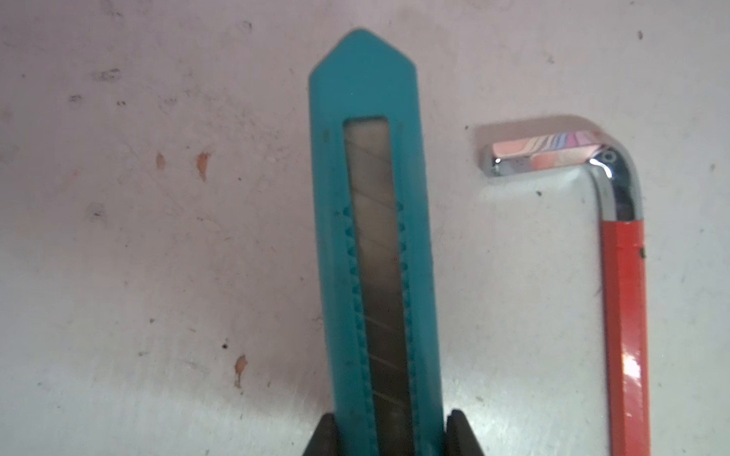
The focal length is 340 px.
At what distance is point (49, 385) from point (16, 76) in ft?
0.293

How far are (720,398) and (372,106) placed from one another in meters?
0.170

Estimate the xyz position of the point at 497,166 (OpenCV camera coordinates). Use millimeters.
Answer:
(42, -18, 104)

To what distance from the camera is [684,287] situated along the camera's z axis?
0.382 feet

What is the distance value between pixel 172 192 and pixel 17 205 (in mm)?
45

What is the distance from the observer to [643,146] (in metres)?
0.112

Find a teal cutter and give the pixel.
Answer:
[371,211]

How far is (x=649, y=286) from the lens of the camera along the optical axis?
0.116m

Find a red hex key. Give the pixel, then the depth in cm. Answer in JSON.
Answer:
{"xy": [624, 339], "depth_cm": 10.9}

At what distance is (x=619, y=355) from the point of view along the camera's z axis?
0.111 m

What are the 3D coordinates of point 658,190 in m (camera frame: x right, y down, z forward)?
(0.105, -0.013, 0.114)

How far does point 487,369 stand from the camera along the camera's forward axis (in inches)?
4.59

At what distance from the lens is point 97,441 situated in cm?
11.4

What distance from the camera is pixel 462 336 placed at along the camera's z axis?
115 mm

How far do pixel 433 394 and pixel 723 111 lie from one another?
138 mm

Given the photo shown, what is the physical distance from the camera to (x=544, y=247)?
0.374 feet
